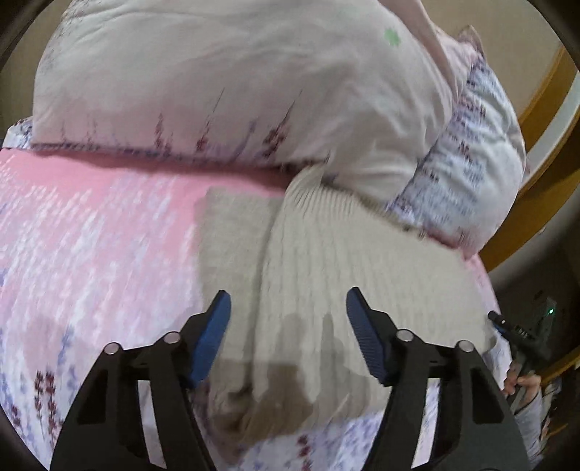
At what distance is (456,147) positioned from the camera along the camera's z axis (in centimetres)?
28.0

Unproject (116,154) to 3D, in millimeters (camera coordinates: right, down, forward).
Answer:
(-174, -82, 165)

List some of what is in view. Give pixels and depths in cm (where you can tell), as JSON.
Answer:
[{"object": "pink flowered bedsheet", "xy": [90, 232]}, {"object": "beige knitted garment", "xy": [326, 268], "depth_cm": 18.9}, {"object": "large flowered pillow", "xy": [232, 83], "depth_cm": 13.5}]

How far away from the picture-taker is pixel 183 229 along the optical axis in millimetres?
165

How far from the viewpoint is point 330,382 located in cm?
12.5

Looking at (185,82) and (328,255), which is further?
(328,255)

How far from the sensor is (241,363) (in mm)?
117

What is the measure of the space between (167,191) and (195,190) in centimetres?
2.7

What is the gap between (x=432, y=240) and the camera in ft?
1.27

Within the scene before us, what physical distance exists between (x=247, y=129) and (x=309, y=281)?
5.40 inches

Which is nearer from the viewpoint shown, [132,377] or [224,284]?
[132,377]

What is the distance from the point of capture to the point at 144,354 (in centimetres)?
6.4

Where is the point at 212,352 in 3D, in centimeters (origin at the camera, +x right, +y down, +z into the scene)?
(-3.2, 4.9, 8.0)

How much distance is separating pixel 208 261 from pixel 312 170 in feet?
0.47

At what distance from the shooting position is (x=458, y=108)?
0.834ft

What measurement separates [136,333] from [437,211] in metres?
0.43

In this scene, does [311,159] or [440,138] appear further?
[440,138]

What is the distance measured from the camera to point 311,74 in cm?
14.1
